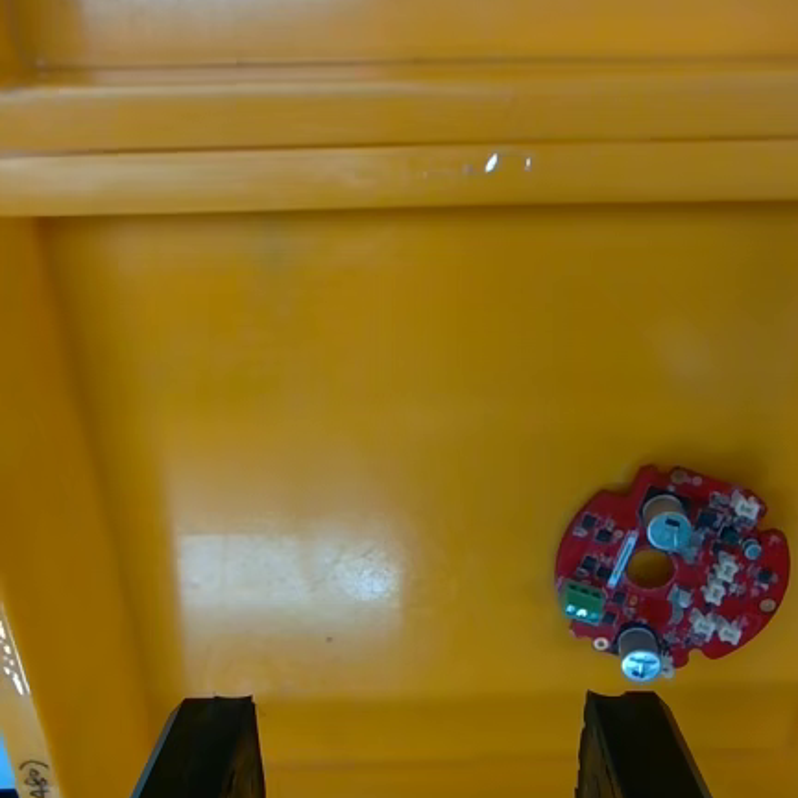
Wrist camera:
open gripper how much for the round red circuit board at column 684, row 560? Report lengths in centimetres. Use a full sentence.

From the image, the width of the round red circuit board at column 684, row 560 is estimated at 9.3 cm.

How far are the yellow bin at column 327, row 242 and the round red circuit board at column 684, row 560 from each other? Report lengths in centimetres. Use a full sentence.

The straight-line distance between the yellow bin at column 327, row 242 and the round red circuit board at column 684, row 560 is 18.3 cm.

